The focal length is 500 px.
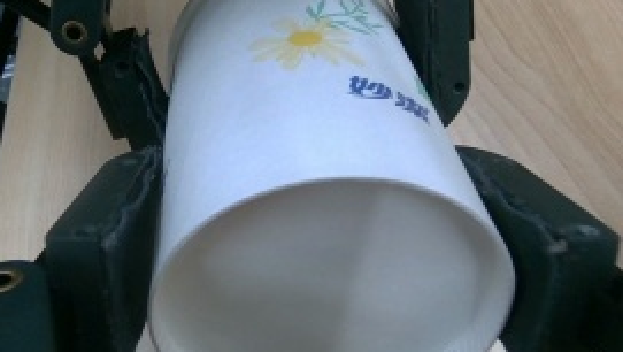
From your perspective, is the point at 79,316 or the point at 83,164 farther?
the point at 83,164

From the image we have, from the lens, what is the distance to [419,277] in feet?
0.236

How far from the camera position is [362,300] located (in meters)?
0.073

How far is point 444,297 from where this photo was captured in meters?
0.074

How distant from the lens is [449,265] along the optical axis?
0.072m

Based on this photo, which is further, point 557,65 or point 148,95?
point 557,65

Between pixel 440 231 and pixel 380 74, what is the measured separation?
26 millimetres

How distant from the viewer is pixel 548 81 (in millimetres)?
226

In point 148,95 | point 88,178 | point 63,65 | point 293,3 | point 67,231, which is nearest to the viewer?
point 67,231

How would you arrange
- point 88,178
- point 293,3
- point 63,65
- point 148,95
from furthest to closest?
point 63,65, point 88,178, point 148,95, point 293,3

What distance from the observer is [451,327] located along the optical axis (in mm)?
77

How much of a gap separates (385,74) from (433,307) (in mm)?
36

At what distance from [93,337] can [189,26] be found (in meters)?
0.066

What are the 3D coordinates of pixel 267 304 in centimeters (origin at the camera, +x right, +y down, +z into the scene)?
(-0.6, 1.8, 7.2)

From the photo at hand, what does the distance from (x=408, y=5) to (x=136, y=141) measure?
0.235 feet

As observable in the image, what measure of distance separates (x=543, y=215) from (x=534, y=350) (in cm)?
2.0

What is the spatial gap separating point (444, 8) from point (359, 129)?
60 mm

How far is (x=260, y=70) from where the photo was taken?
0.077 meters

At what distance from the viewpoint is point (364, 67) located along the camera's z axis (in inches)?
3.08

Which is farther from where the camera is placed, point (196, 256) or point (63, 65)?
point (63, 65)

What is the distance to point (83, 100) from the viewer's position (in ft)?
0.810

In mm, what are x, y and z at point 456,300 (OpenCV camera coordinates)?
(21, 18, 75)

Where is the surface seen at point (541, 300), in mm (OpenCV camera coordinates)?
(31, 17, 72)
